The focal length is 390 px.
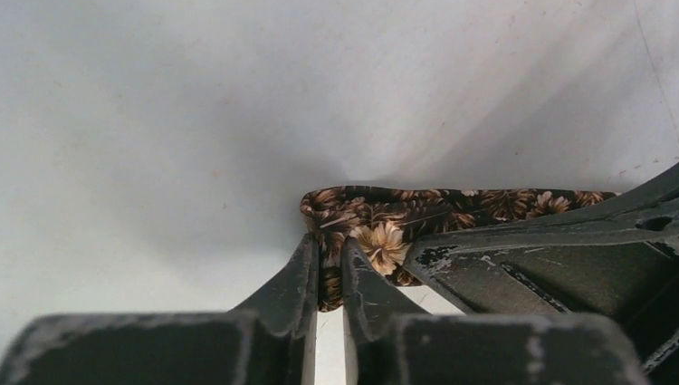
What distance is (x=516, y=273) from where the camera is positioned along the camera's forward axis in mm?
137

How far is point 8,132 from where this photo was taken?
10.6cm

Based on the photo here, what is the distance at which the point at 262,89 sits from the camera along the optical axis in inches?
5.02

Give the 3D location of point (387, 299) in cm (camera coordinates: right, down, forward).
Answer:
(1.1, 2.4, 8.6)

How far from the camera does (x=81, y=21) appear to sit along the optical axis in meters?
0.10

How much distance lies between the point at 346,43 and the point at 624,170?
6.76 inches

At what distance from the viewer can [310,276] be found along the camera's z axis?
0.10 meters

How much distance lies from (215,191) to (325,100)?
0.05m

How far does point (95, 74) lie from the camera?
110 mm

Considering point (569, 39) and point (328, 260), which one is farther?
point (569, 39)

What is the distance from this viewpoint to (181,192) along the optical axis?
12.8 centimetres

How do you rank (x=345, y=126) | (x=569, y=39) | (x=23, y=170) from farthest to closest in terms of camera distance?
1. (x=569, y=39)
2. (x=345, y=126)
3. (x=23, y=170)

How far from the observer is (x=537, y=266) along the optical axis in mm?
134

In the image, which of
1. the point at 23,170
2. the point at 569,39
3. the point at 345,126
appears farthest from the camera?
the point at 569,39

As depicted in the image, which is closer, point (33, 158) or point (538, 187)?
point (33, 158)

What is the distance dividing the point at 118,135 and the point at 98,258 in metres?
0.04

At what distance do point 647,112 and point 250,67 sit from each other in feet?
0.66

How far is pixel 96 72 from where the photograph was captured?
110 mm

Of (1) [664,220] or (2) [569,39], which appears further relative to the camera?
(2) [569,39]

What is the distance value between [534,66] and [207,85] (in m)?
0.13

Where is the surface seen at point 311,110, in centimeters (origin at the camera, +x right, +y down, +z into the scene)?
(-1.0, -2.8, 13.5)

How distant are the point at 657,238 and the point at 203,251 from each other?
0.468 ft

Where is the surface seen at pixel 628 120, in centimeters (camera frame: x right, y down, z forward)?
(14.7, -3.7, 19.6)
